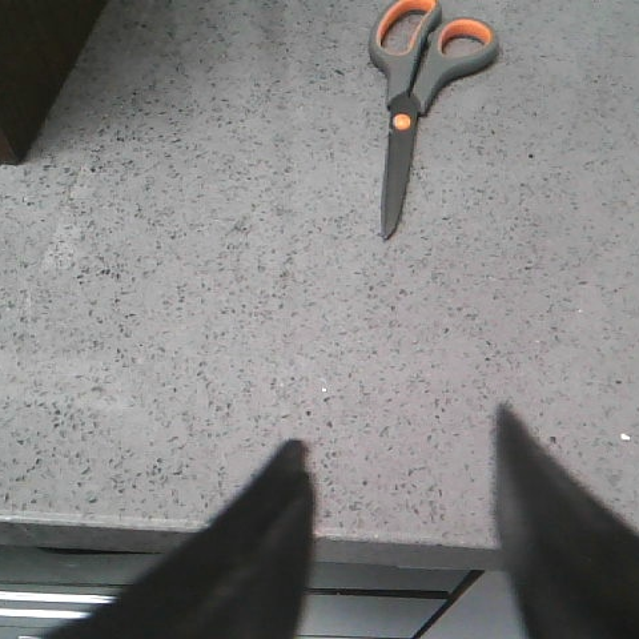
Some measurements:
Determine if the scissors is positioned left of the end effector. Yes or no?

no

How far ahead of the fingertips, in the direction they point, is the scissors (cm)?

32.2 cm

